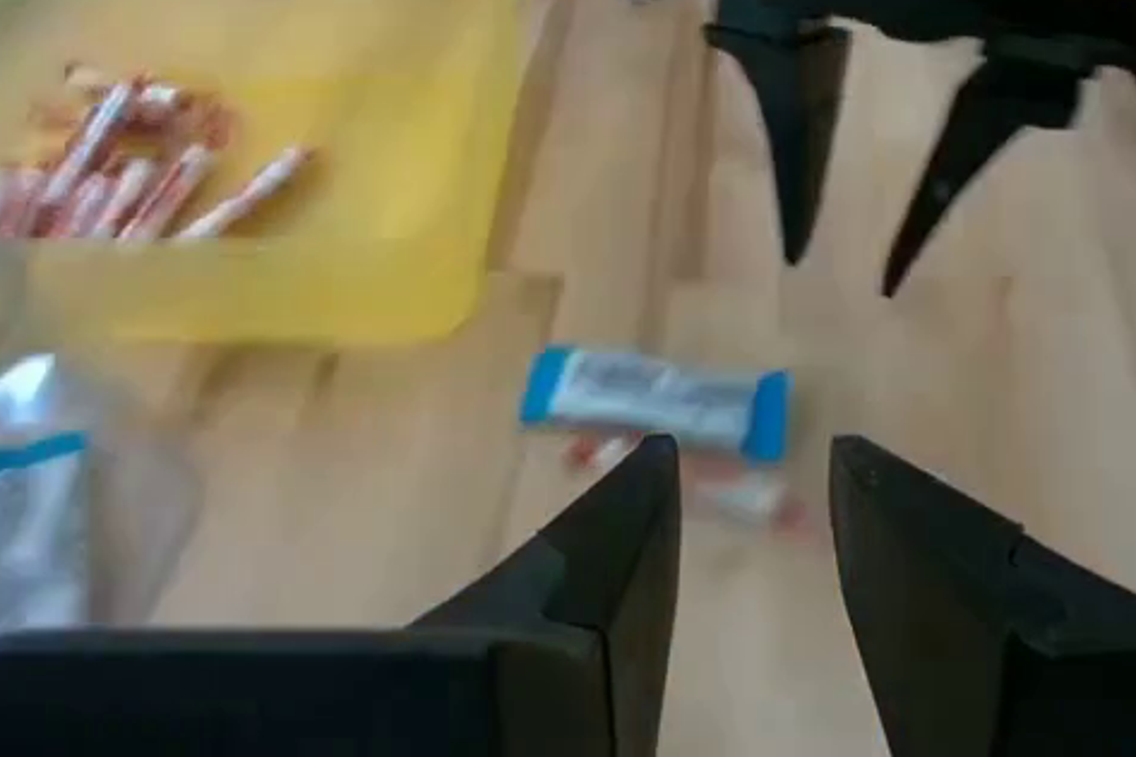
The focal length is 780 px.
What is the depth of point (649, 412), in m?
0.271
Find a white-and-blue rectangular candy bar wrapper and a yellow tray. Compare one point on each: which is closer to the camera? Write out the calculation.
White-and-blue rectangular candy bar wrapper: pixel (601, 388), depth ≈ 27.7 cm
Yellow tray: pixel (347, 32), depth ≈ 39.4 cm
Depths: 27.7 < 39.4
Closer: white-and-blue rectangular candy bar wrapper
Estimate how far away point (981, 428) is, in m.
0.278
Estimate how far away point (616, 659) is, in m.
0.061
